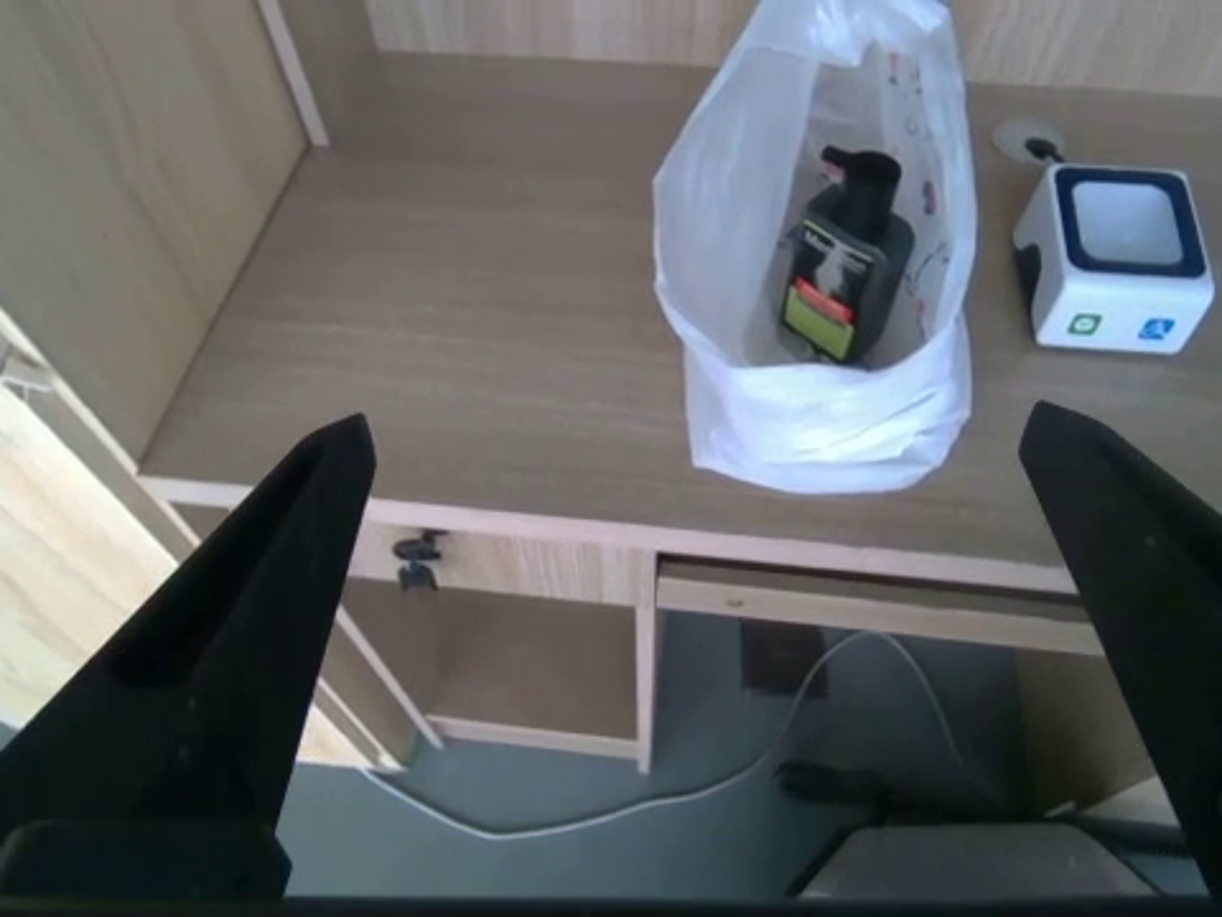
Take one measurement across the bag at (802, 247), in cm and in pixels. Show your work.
Actual size ≈ 16.7 cm
Edges: (655, 247), (973, 247)
Size in the image = 973 - 655 = 318 px
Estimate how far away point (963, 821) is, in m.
1.023
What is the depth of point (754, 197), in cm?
53.1
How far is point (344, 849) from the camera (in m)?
1.025
